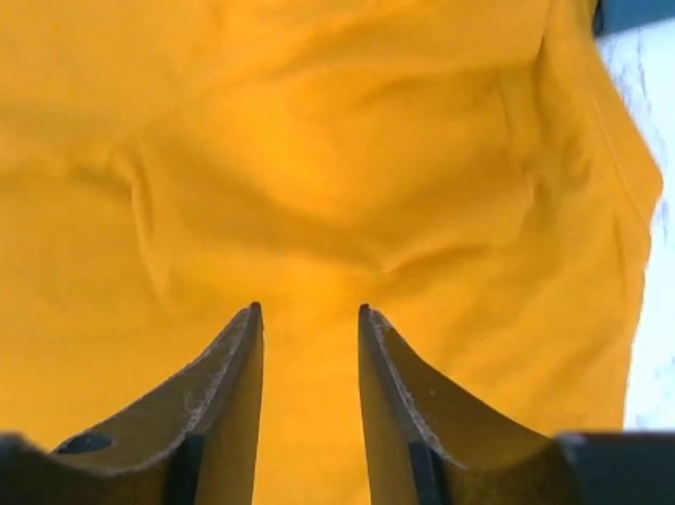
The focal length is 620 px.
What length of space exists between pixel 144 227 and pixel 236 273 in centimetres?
4.3

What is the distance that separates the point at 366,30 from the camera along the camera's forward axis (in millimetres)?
276

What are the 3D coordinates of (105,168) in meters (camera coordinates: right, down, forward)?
(-0.102, -0.037, 0.266)

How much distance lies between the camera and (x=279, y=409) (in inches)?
10.93

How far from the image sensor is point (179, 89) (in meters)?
0.269

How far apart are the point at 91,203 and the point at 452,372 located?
177 millimetres

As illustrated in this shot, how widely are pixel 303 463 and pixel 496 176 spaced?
154mm

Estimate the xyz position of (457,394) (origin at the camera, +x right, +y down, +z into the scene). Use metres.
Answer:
(0.018, 0.022, 0.096)

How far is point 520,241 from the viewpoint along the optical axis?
27.9cm

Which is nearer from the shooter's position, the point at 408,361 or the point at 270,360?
the point at 408,361

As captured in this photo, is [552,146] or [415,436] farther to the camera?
[552,146]

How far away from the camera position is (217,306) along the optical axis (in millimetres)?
275

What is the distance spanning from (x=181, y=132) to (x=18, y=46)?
81mm

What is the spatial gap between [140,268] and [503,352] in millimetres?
167

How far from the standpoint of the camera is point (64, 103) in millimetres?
265

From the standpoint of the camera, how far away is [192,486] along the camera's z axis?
64mm

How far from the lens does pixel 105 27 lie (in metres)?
0.266

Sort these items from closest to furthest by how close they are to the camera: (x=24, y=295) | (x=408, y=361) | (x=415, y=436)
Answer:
(x=415, y=436) < (x=408, y=361) < (x=24, y=295)

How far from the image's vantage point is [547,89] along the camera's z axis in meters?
0.274

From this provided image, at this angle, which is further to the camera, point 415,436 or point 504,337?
point 504,337

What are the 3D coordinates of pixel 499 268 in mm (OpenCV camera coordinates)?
(72, 7, 280)

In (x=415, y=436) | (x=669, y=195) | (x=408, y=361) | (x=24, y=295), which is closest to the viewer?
(x=415, y=436)

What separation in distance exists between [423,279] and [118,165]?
143 millimetres
